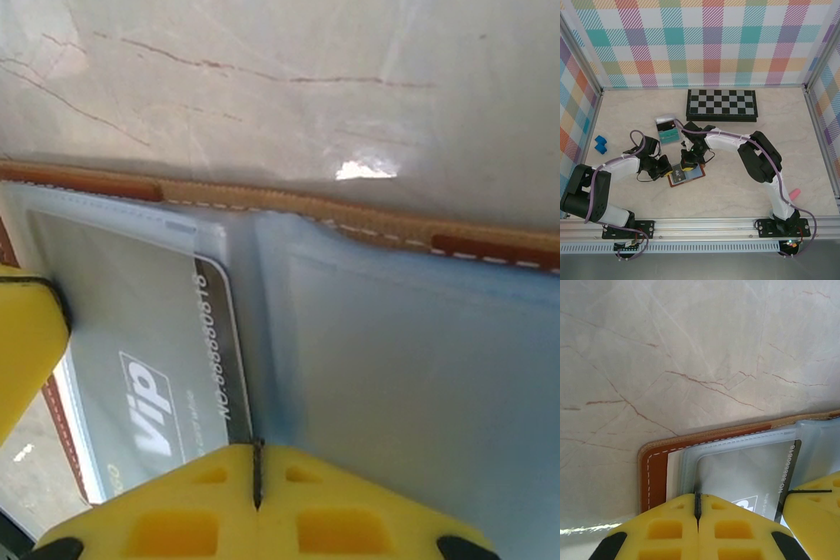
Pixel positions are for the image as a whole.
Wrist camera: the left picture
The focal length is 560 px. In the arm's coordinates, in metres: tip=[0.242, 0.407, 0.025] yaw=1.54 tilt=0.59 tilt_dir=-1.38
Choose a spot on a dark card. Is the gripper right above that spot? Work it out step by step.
Dark card: at (155, 362)
Going straight down, the gripper lands at: (278, 448)
Offset right in the picture ~ -0.026 m
Offset up in the picture ~ 0.007 m
Picture right, in the arm's axes = (cos(yaw), sin(yaw)) = (cos(1.54), sin(1.54)) = (0.031, 1.000)
Picture up, in the arm's axes = (-sin(yaw), cos(yaw)) = (-1.000, 0.031)
Move = offset right * picture right + offset up * picture up = -0.026 * (0.031, 1.000) + 0.007 * (-1.000, 0.031) = (-0.008, -0.026) m
Target = tip + move = (0.242, 0.407) + (-0.008, -0.026) = (0.234, 0.381) m
Length of the move = sqrt((-0.008)**2 + (-0.026)**2) = 0.027 m
Lined up (within 0.02 m)? 0.027 >= 0.02, so no
